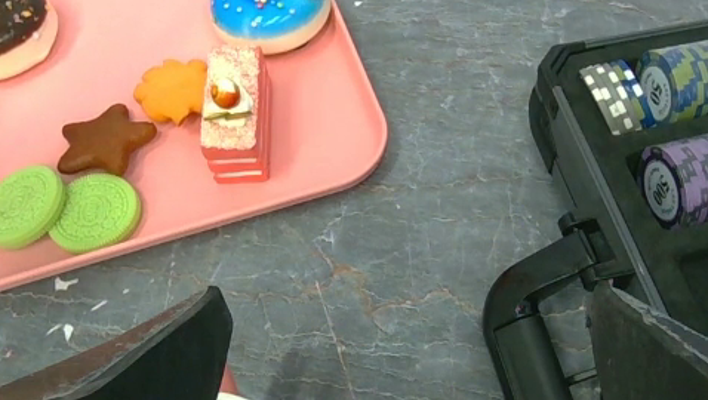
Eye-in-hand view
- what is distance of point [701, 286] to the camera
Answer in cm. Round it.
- 25 cm
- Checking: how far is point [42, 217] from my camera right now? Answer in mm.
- 316 mm
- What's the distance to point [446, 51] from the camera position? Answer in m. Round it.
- 0.38 m
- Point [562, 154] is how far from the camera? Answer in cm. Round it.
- 30 cm
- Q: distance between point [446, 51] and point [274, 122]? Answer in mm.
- 112 mm
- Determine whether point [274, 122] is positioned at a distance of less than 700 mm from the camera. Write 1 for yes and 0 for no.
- 1
